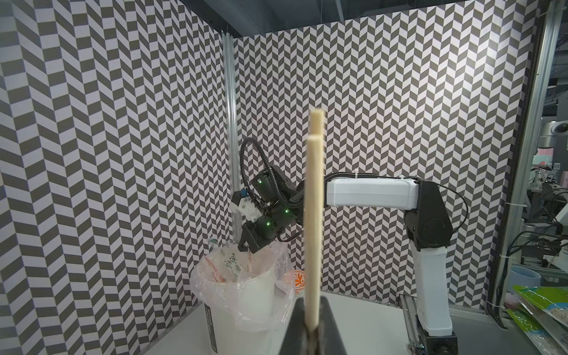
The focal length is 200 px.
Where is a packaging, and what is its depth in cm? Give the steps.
Position in the image: (217, 275)
Edges: (191, 290), (294, 284)
Apparent span = sqrt((294 - 191)^2 + (290 - 284)^2) = 103 px
Actual span: about 23.0 cm
Distance = focal length * actual span / apparent span = 200 * 23.0 / 103 = 44.7 cm
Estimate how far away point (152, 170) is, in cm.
54.5
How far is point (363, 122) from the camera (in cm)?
68.1
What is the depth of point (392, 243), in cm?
71.7
